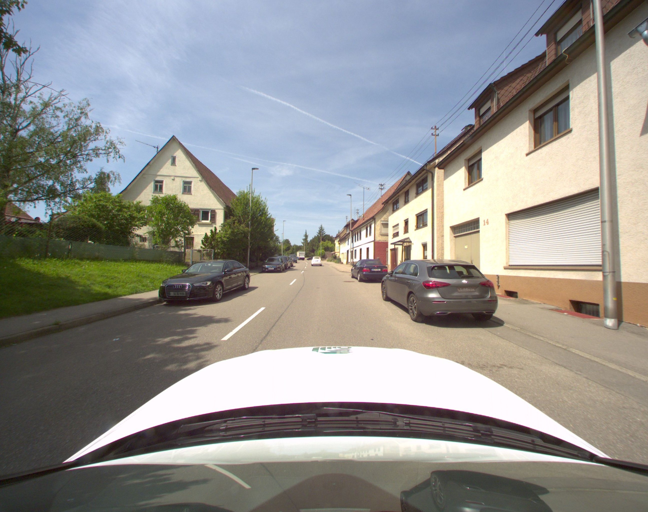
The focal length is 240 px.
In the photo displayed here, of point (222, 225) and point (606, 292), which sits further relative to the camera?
point (222, 225)

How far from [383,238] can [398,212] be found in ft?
13.6

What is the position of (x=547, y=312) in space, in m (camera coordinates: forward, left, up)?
(5.93, -5.35, -1.39)

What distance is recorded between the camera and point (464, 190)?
37.2 ft

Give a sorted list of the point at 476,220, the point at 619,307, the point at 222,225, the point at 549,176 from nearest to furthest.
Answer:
the point at 619,307 → the point at 549,176 → the point at 476,220 → the point at 222,225

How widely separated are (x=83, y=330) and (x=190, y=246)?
59.7ft

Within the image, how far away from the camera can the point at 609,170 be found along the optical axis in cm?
549

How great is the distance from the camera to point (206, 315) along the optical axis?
6.46 m

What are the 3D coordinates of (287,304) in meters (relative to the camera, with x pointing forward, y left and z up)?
(7.84, 1.34, -1.58)

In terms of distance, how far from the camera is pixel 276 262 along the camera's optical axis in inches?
904

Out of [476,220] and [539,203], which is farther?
[476,220]

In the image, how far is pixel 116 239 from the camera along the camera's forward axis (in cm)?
1600

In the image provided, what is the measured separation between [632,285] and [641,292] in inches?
8.1

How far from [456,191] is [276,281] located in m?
11.0

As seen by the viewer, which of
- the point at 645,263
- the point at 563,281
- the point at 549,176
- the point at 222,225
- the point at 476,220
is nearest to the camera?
the point at 645,263

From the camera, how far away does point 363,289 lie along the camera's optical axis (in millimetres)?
11029

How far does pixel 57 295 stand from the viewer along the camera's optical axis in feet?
23.5

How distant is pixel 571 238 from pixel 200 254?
23.6 m

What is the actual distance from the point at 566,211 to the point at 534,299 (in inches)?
104

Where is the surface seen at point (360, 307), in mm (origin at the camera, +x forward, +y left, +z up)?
(7144, -953, -1553)

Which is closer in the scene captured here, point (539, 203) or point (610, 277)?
point (610, 277)

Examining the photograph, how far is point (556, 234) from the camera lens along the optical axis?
6.85m

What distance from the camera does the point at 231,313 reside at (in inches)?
259
